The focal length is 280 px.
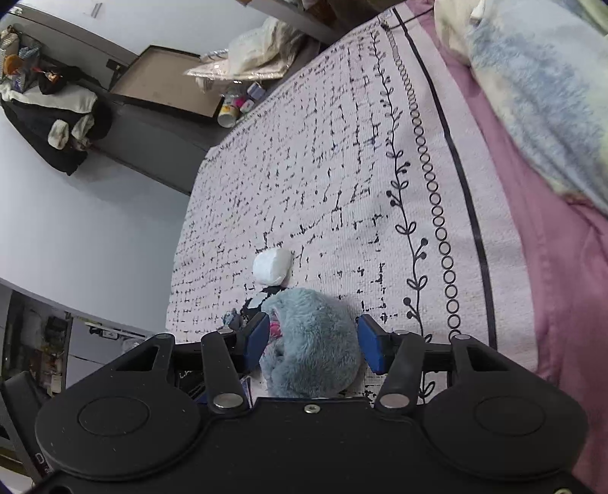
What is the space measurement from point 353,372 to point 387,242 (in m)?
0.111

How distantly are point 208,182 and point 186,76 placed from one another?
1.733 feet

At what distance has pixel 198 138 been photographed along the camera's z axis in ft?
2.658

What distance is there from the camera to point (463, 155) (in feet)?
0.698

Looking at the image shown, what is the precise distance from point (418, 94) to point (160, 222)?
1656 millimetres

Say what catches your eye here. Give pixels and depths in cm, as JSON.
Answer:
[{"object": "plush", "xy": [312, 345], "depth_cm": 18.7}]

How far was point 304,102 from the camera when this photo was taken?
1.448 ft

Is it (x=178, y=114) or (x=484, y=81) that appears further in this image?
(x=178, y=114)

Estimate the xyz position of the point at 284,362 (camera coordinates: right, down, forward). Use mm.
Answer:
(-21, 81, 195)

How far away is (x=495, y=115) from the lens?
17.8 cm

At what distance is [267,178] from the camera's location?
439 millimetres

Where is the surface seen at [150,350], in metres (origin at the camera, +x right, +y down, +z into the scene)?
(-0.053, 0.032, 0.078)

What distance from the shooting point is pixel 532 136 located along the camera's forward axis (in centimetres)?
13.8

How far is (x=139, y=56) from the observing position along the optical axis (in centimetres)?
74.8

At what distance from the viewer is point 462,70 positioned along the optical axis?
231 millimetres

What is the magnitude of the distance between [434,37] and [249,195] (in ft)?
1.275

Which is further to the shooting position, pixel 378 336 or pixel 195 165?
pixel 195 165

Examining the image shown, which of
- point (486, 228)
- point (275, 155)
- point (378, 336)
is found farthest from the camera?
point (275, 155)
